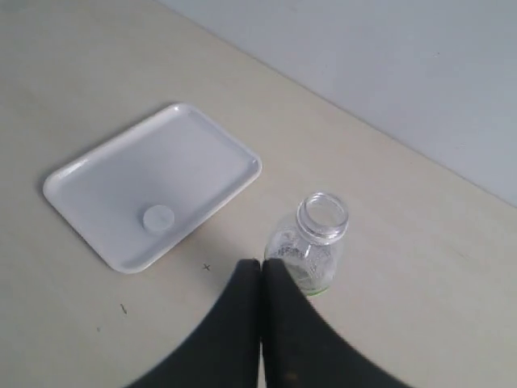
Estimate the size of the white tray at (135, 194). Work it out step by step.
Real size ≈ 26.1 cm
Edge pixels: (81, 235), (217, 125)
Size in the image = sqrt((217 - 81)^2 + (235 - 125)^2) = 175 px
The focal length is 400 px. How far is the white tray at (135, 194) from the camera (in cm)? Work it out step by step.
Depth = focal length * real size / size in the image = 400 * 26.1 / 175 = 59.7 cm
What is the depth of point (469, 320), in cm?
50.9
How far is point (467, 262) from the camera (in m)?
0.56
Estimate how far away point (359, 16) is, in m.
0.59
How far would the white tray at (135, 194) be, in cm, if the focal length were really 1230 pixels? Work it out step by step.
Depth = focal length * real size / size in the image = 1230 * 26.1 / 175 = 183.4 cm
